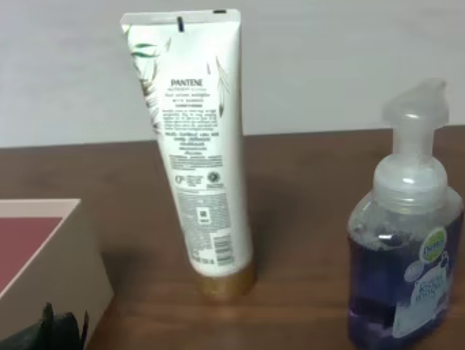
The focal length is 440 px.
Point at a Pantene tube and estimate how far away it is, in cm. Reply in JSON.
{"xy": [193, 138], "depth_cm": 28.3}
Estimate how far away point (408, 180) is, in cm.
24.5
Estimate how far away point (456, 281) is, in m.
0.35
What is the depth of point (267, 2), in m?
0.53
